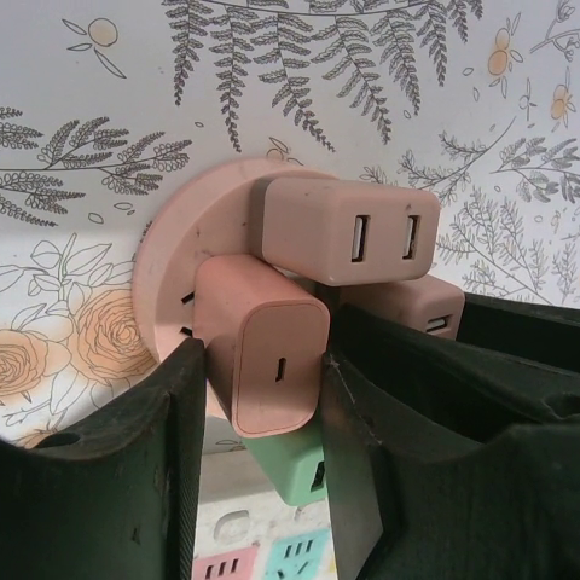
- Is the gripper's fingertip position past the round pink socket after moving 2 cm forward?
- no
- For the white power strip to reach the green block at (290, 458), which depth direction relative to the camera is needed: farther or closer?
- closer
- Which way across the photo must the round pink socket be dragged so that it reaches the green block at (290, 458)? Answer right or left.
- right
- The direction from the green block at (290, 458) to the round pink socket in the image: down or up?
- up
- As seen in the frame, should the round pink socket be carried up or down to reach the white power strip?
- down
